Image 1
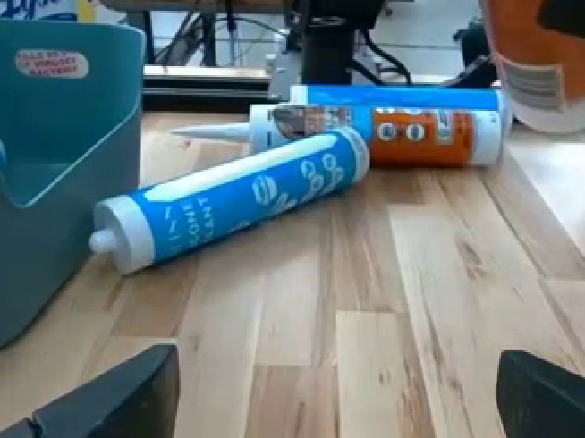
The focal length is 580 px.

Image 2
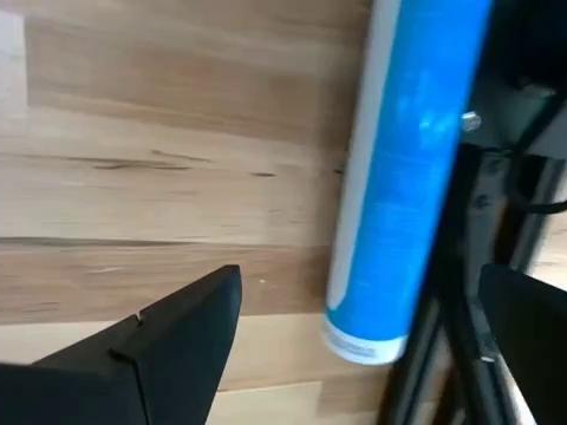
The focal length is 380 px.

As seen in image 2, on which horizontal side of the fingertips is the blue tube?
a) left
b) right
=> b) right
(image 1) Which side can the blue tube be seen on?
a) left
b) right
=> a) left
